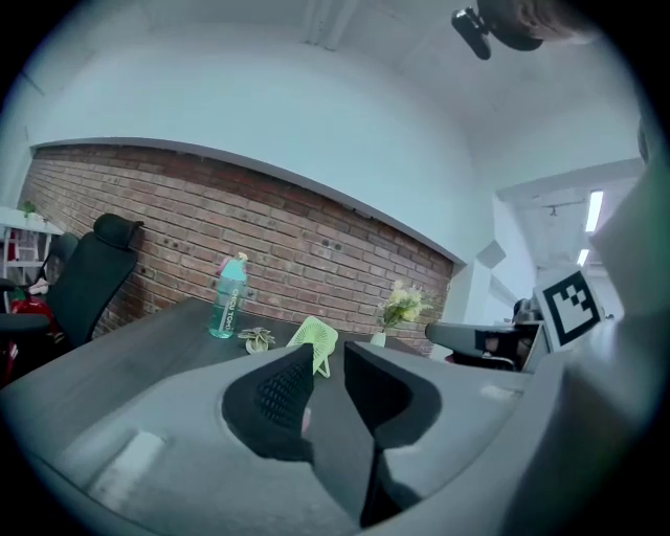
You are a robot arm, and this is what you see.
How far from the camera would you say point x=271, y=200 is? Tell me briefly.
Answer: Roughly 729 millimetres.
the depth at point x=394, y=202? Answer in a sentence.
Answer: That's 802 millimetres.
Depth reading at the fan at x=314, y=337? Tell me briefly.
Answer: Estimated at 407 millimetres.
